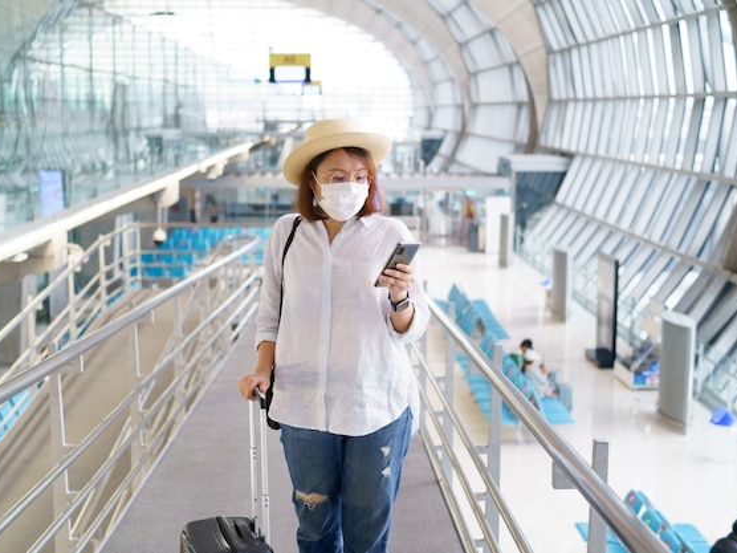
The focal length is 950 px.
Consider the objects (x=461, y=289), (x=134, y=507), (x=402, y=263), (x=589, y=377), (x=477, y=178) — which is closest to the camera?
(x=402, y=263)

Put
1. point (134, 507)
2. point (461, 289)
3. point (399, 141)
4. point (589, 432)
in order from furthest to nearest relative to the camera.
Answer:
point (399, 141) → point (461, 289) → point (589, 432) → point (134, 507)

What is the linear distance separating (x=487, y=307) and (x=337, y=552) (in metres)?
16.1

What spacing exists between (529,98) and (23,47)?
2982cm

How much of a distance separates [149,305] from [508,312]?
16.0 metres

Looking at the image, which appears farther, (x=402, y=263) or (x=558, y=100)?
(x=558, y=100)

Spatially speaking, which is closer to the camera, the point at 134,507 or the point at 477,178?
the point at 134,507

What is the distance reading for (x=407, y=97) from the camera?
65919 mm

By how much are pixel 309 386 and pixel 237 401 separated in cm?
403

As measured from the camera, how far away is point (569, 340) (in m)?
18.0

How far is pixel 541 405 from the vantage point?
1220 cm

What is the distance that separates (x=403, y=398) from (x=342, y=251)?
20.0 inches

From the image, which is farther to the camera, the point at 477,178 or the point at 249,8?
the point at 249,8

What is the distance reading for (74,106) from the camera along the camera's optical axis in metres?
9.55

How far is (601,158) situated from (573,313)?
7367 millimetres

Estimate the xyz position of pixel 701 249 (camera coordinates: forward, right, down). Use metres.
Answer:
(18.17, 6.33, -0.50)

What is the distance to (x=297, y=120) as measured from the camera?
206 ft

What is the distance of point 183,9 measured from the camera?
59.4 m

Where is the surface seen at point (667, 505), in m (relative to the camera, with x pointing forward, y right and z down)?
(9.96, 3.11, 2.39)

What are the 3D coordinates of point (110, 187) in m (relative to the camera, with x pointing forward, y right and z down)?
(11.23, -3.05, -1.05)

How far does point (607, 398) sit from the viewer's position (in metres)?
14.1

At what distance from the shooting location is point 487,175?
31996 mm

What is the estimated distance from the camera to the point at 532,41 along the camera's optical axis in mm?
32487
